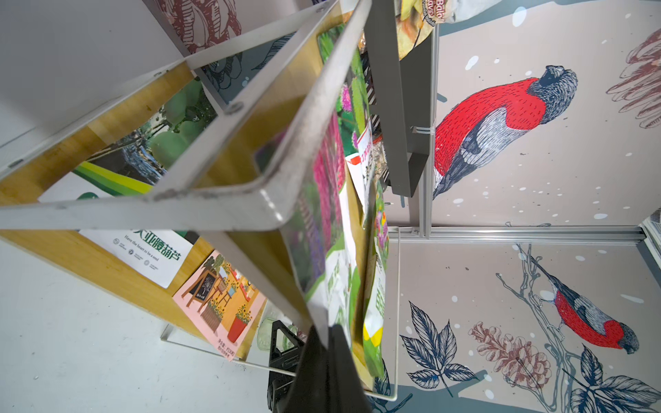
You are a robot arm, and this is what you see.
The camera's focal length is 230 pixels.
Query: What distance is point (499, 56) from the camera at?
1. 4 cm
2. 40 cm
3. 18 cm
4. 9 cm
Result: 2
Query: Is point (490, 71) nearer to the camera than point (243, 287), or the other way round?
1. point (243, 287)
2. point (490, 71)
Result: 1
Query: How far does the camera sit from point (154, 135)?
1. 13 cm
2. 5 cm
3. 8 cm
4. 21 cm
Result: 4
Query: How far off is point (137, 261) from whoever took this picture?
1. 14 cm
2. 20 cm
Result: 2
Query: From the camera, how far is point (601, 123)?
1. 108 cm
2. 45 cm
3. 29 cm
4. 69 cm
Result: 2
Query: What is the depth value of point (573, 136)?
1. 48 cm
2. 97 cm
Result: 1
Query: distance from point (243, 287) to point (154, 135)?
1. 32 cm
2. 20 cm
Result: 2
